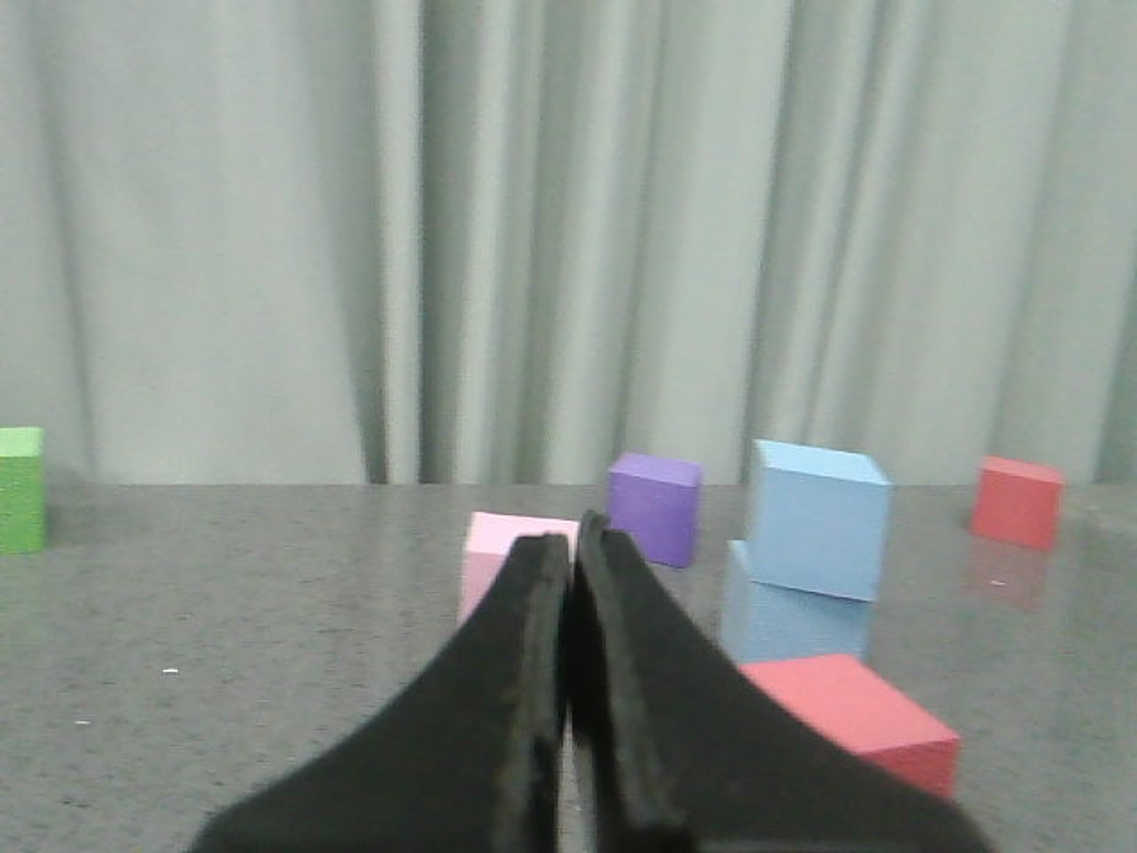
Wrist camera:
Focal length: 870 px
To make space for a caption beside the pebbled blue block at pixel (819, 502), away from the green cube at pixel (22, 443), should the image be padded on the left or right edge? right
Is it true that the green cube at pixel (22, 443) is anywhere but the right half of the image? yes
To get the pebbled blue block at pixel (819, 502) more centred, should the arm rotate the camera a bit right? yes
